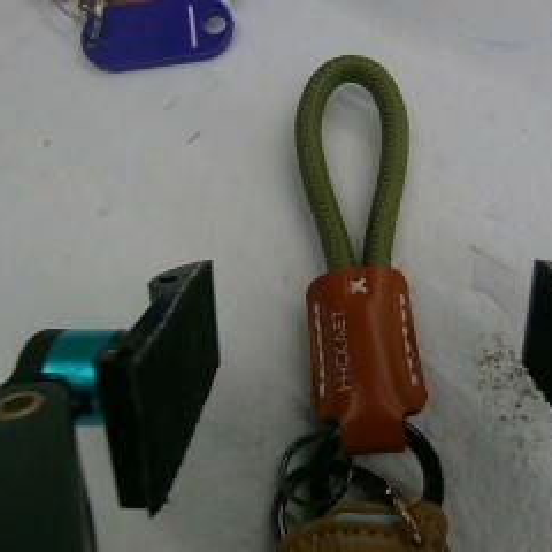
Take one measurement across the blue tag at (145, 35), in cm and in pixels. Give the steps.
True size ≈ 4.7 cm
Opposite edges: (81, 35), (231, 35)
Apparent size = 231 − 81 = 150 px
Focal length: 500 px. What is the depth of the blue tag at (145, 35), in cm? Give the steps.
Depth = focal length × true size / apparent size = 500 × 4.7 / 150 = 15.7 cm
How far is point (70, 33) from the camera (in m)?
0.164
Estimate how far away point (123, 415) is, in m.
0.063
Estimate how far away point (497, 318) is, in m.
0.121
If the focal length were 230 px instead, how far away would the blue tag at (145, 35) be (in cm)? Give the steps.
Depth = focal length × true size / apparent size = 230 × 4.7 / 150 = 7.2 cm
